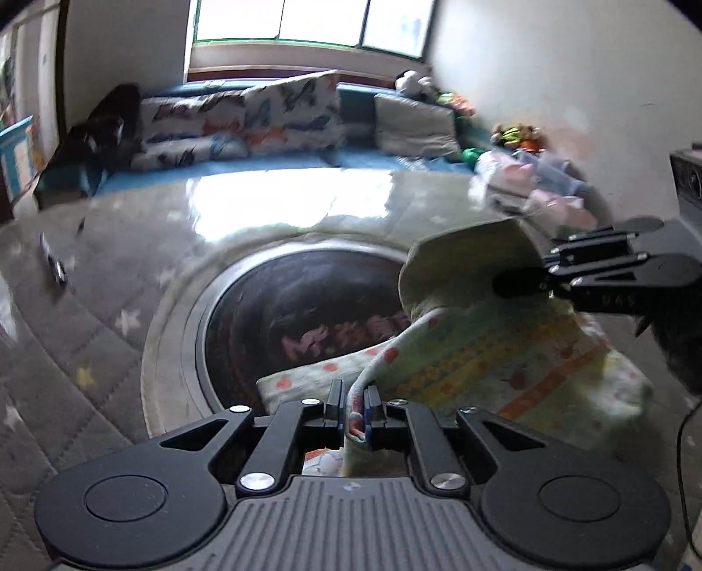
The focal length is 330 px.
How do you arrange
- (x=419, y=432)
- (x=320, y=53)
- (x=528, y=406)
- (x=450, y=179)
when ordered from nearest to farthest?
(x=419, y=432) < (x=528, y=406) < (x=450, y=179) < (x=320, y=53)

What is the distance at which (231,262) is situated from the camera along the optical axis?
0.927 feet

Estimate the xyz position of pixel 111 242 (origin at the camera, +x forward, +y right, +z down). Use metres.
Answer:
(0.280, -0.265, -0.074)

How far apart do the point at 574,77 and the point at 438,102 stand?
103.5cm

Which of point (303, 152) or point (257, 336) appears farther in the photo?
point (303, 152)

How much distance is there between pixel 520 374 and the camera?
19.0cm

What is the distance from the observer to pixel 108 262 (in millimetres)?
255

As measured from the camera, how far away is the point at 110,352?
18.5cm

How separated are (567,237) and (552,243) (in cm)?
4.6

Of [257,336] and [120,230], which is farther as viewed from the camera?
[120,230]

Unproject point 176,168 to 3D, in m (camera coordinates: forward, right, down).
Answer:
(1.274, -0.836, -0.670)

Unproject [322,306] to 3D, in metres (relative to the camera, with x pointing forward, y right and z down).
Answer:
(0.260, -0.024, -0.002)

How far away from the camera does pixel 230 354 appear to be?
211 millimetres

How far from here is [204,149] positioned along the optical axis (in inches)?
52.02

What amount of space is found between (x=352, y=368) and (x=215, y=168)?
1.437 meters

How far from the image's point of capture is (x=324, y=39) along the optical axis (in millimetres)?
1982

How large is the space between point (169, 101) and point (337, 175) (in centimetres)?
148.1

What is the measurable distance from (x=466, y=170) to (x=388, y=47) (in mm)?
1585

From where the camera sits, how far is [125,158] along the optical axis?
43.31 inches

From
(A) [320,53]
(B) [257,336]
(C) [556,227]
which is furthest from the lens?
(A) [320,53]

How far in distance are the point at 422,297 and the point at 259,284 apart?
0.139 meters

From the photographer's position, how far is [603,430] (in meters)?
0.166

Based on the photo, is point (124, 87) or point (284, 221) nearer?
point (284, 221)
